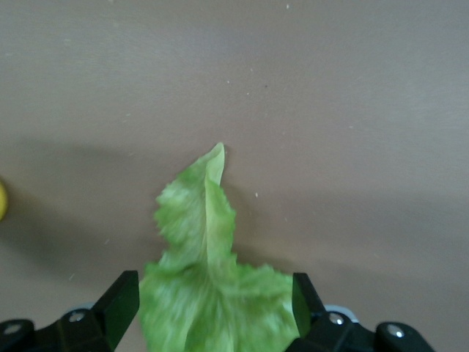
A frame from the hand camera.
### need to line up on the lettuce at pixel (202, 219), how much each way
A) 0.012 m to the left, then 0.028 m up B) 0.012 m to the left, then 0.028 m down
A) 0.012 m to the left, then 0.028 m up

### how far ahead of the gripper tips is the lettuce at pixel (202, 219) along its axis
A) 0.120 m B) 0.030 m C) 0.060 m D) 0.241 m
B) 0.030 m

